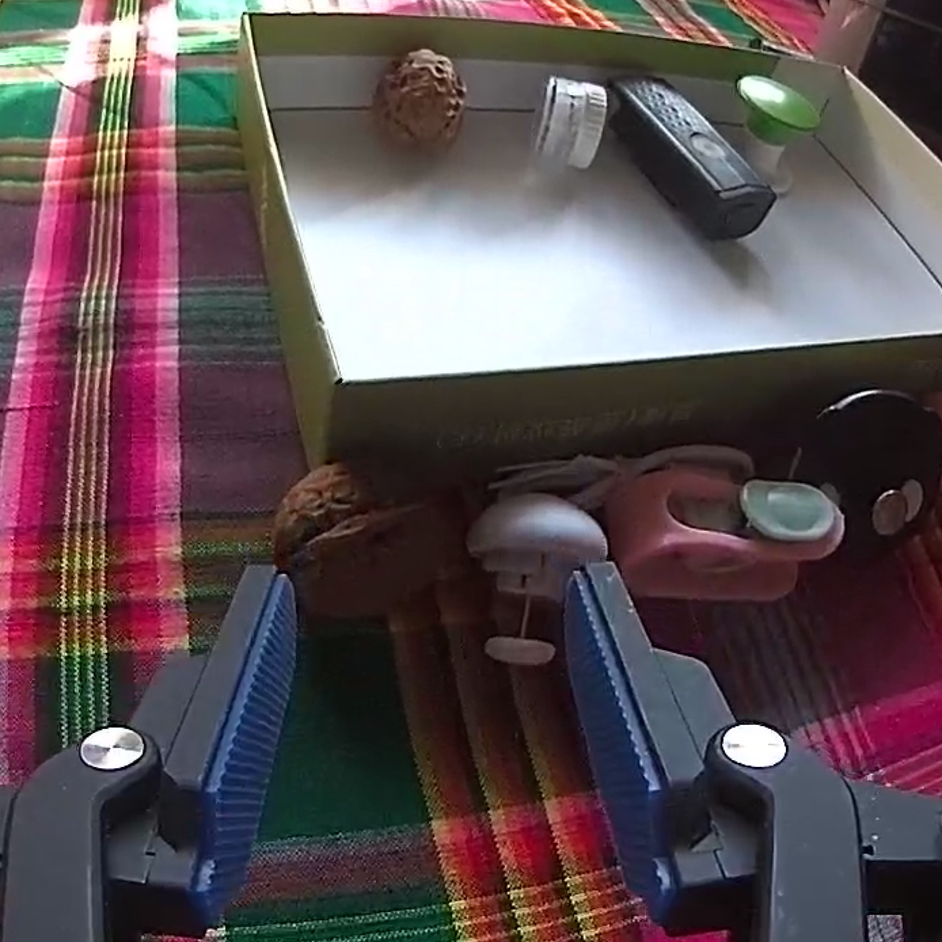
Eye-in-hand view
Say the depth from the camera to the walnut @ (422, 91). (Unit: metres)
0.228 m
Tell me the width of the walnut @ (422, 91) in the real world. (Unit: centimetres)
2.6 cm
